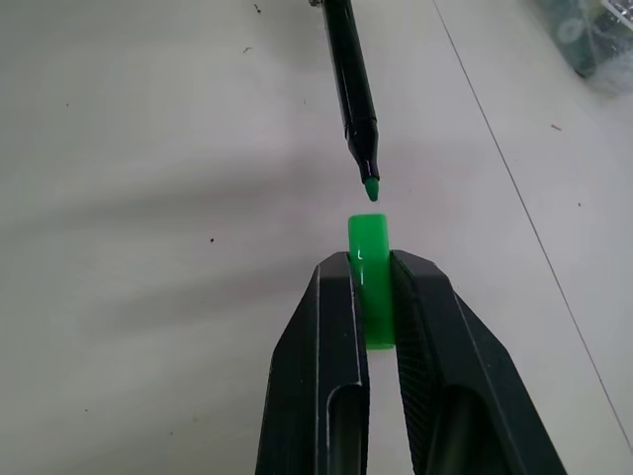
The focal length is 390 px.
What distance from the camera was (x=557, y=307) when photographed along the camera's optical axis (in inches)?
10.38

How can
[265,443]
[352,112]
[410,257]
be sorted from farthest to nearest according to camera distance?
[352,112] > [410,257] > [265,443]

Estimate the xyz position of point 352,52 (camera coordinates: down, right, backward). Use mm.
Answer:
(-66, 15, -140)

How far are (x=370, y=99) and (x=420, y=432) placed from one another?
10.4cm

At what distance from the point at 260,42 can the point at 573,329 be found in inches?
10.79

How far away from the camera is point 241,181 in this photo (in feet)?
0.64

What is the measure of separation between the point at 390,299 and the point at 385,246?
0.043ft

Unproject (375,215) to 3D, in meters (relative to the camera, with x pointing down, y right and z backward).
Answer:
(-0.006, 0.016, -0.100)

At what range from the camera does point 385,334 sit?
3.49 inches

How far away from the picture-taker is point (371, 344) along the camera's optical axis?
0.09m

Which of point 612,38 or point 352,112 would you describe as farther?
point 612,38

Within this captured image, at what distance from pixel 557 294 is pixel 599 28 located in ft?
0.82

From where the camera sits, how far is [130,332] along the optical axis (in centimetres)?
15.6

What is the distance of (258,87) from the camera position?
0.21 meters

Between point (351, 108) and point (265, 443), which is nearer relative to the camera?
point (265, 443)

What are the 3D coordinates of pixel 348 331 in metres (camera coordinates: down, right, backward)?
(0.016, 0.006, -0.067)

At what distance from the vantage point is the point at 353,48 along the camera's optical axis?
0.14 meters

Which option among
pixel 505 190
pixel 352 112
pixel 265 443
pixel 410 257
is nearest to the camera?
pixel 265 443

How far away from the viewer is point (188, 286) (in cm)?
17.1

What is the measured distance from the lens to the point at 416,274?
0.08 metres

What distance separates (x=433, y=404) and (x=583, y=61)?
0.43 metres

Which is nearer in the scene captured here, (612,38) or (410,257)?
(410,257)

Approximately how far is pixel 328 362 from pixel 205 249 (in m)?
0.13
